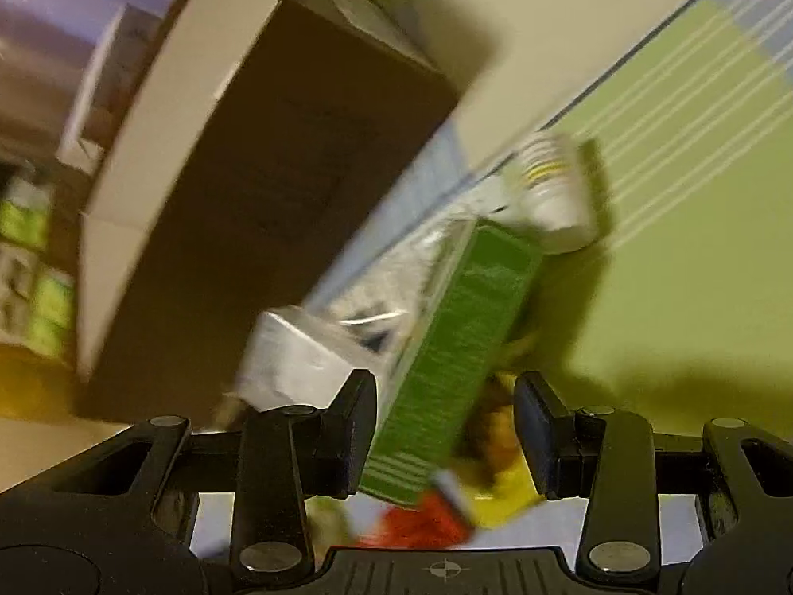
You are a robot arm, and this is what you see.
<question>From end to end, how long is the small white bottle located at x=557, y=207? Use a full sentence.</question>
<answer>The longest measurement of the small white bottle located at x=557, y=207 is around 5.3 centimeters.</answer>
<question>How wide must the gripper open to fit around the small white bottle located at x=557, y=207? Use a full sentence.</question>
<answer>For the small white bottle located at x=557, y=207, the width is 2.8 centimeters.</answer>
<question>Which is more close to camera, the small white bottle located at x=557, y=207 or the brown box located at x=284, y=103? Use a full sentence.</question>
<answer>In the comparison between the small white bottle located at x=557, y=207 and the brown box located at x=284, y=103, the closer to the camera is the small white bottle.</answer>
<question>For my lab report, what is the width of the green carton located at x=487, y=268? Use a full sentence.</question>
<answer>The green carton located at x=487, y=268 measures 3.1 centimeters across.</answer>
<question>depth of the green carton located at x=487, y=268
Use a full sentence.</question>
<answer>The green carton located at x=487, y=268 is at a depth of 21.6 centimeters.</answer>
